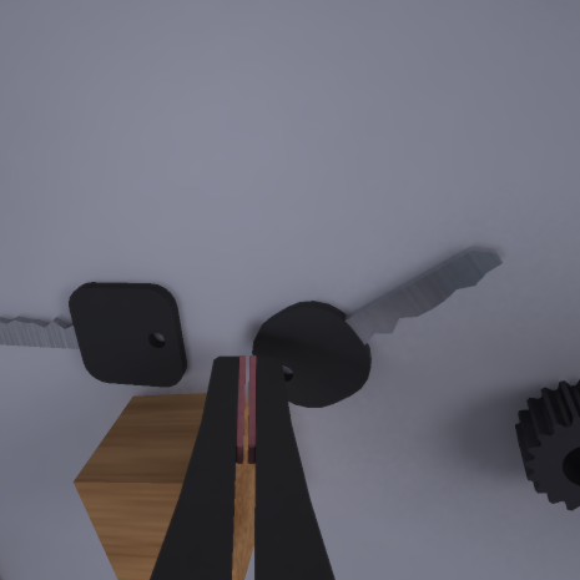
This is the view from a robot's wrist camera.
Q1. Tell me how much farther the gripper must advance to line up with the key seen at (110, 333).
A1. 13 millimeters

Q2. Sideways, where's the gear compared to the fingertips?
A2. 58 millimeters to the right

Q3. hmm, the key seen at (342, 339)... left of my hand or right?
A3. right

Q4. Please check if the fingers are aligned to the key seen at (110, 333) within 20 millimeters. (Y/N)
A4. N

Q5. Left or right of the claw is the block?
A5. left

